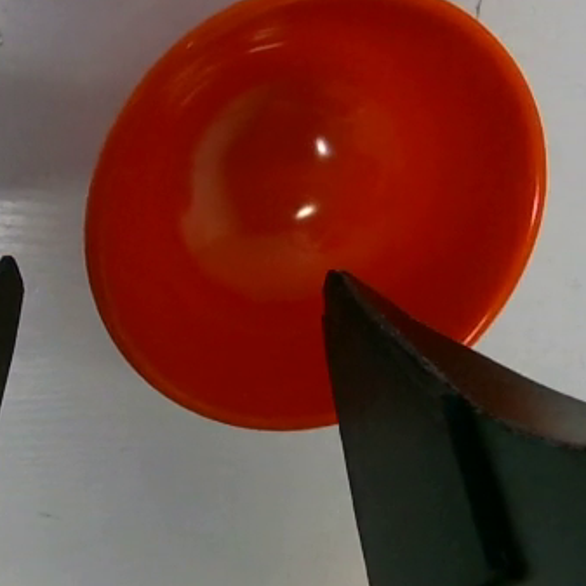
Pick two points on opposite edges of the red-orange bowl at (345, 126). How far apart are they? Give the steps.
Actual size ≈ 11.0 cm
Opposite edges: (103, 319), (520, 75)
Apparent size = √((520 − 103)² + (319 − 75)²) = 483 px
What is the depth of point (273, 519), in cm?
26.5
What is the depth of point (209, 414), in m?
0.170
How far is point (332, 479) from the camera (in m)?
0.263
